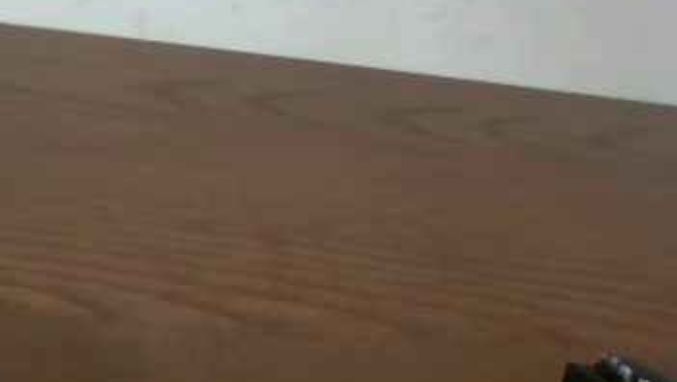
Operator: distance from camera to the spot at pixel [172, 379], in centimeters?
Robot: 28.6 cm
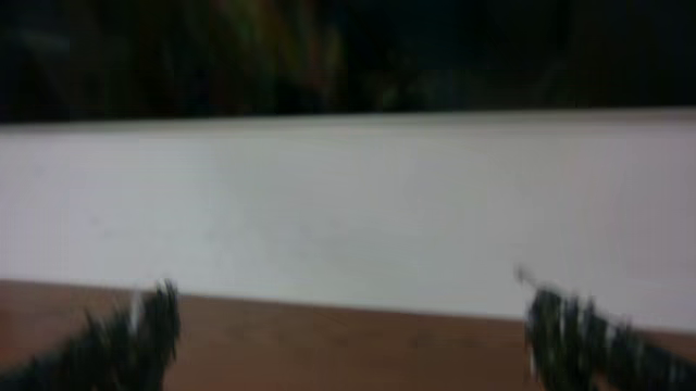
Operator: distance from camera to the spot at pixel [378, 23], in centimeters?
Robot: 57.9 cm
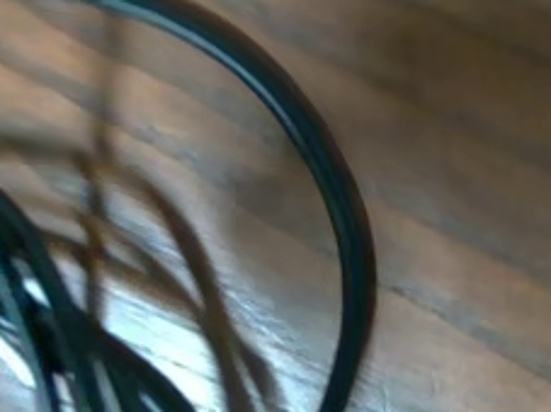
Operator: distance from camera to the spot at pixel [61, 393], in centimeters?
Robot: 15.3 cm
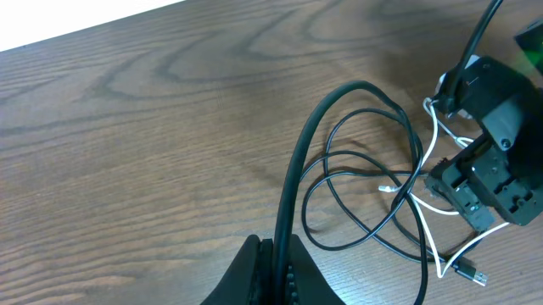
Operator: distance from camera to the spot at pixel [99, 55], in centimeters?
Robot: 38.3 cm
